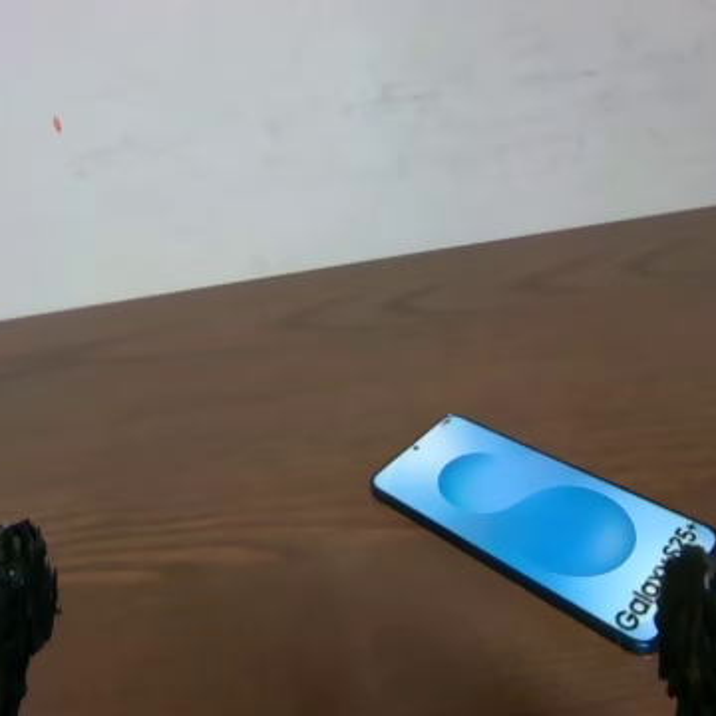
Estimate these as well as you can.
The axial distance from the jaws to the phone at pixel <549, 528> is 17 cm.
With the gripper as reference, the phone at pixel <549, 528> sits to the right.
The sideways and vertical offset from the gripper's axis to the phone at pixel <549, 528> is 9 cm right and 13 cm down.
